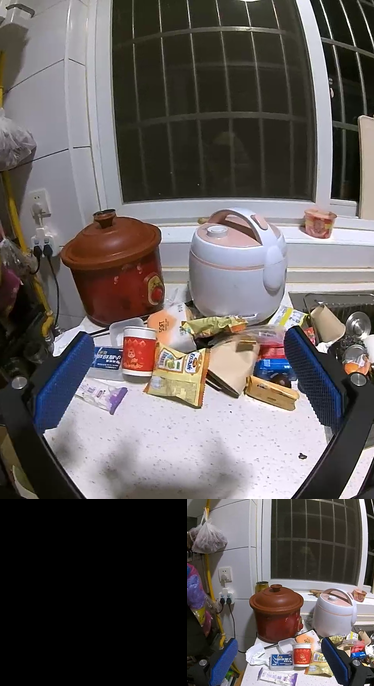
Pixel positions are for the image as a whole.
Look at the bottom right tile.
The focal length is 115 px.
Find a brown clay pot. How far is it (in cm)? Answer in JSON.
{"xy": [276, 614], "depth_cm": 41.9}
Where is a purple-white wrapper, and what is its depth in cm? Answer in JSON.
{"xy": [277, 677], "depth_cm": 33.4}
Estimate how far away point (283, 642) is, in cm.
47.2
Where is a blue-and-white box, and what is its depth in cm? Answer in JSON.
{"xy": [281, 661], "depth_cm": 37.8}
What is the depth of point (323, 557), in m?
0.781
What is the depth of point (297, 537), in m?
0.726
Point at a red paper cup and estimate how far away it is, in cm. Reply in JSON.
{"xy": [301, 654], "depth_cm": 36.1}
